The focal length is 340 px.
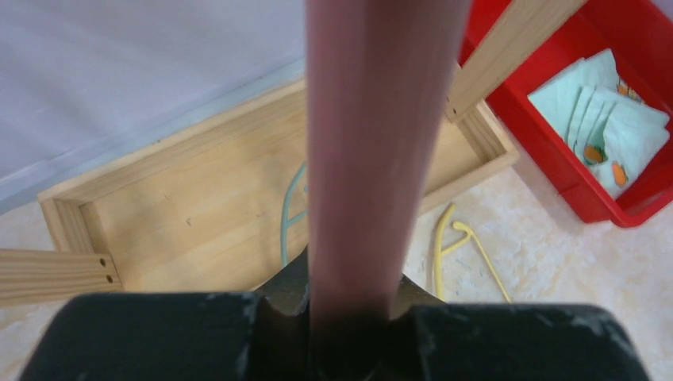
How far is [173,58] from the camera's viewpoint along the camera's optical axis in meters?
0.435

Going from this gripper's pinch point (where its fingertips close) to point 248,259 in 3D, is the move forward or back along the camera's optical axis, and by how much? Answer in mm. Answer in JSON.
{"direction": "forward", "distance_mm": 297}

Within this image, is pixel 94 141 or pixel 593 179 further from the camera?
pixel 94 141

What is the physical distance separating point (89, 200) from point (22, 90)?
0.146 metres

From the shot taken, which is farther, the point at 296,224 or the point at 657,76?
the point at 657,76

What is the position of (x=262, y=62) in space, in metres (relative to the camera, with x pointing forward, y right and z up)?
(0.526, -0.123, 0.197)

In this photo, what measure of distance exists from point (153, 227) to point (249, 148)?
0.540ft

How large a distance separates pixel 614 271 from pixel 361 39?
1.956ft

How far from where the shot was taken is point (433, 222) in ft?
1.577

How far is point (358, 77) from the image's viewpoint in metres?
0.040

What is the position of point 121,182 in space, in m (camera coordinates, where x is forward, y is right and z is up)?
(0.450, -0.292, 0.010)

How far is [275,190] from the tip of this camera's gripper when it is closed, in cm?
33.8

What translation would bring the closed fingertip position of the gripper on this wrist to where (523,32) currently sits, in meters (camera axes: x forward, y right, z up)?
(0.191, 0.182, 0.177)

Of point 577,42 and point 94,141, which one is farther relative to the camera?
point 577,42

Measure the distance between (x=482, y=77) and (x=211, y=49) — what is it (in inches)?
13.88

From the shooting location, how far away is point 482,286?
460 mm

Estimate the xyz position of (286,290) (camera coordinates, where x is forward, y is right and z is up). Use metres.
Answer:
(0.083, -0.014, -0.024)

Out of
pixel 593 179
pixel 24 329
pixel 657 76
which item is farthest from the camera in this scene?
pixel 657 76

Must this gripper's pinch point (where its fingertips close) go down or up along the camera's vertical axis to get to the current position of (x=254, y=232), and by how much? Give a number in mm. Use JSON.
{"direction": "down", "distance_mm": 37}

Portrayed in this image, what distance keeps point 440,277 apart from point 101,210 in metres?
0.462

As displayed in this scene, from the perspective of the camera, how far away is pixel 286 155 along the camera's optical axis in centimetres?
49.0

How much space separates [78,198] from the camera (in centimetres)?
43.4

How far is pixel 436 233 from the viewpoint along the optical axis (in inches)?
18.65

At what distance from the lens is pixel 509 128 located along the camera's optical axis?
1.691 ft

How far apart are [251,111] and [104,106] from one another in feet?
0.620

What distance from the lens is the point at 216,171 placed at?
47.6 centimetres

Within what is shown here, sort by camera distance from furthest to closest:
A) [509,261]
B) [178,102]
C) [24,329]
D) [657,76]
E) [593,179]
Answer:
1. [657,76]
2. [178,102]
3. [509,261]
4. [593,179]
5. [24,329]
